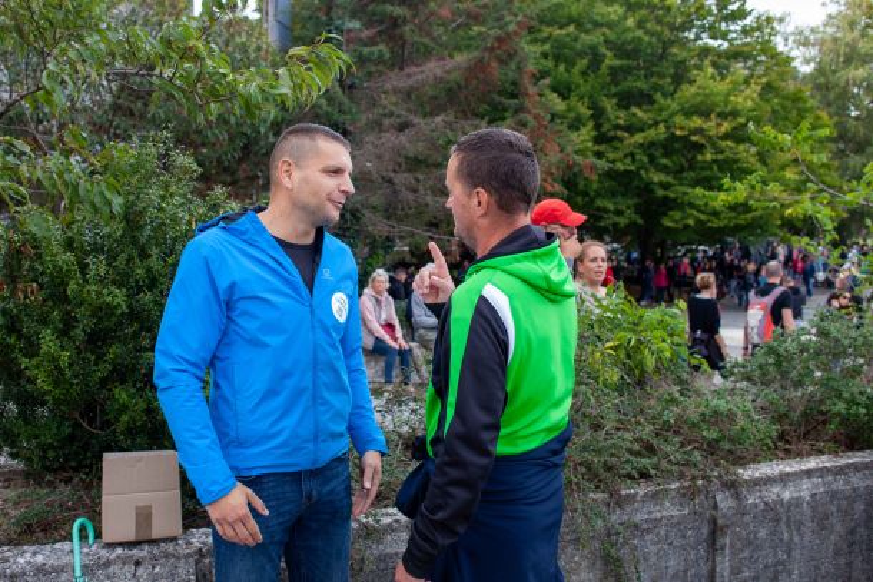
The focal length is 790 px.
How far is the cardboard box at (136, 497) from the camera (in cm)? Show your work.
Edge pixels: (141, 451), (141, 541)
Real size ≈ 33.7 cm
Size in pixels = 541 - 451 = 90 px
Distance from the camera = focal length · real size / size in pixels = 790 · 33.7 / 90 = 295.8 cm
